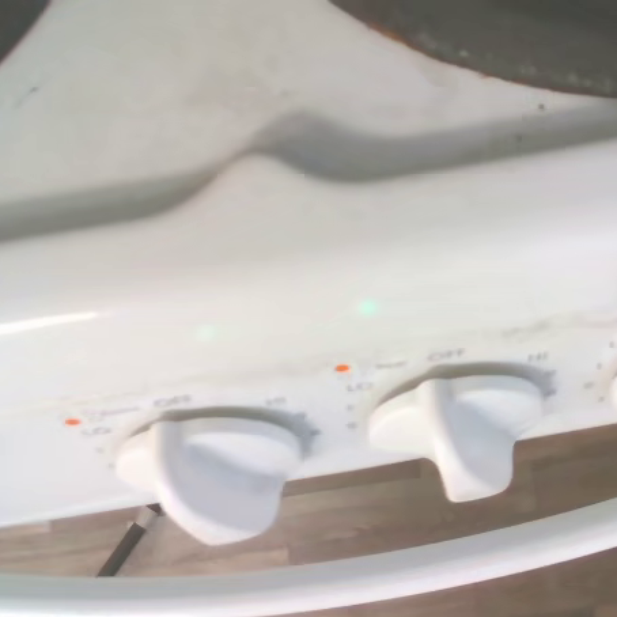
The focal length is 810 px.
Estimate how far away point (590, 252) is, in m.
0.175
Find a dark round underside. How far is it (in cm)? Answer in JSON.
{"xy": [610, 48], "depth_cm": 17.6}
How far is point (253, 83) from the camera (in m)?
0.184
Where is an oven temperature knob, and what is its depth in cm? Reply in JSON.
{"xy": [465, 421], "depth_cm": 20.8}
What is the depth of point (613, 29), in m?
0.176
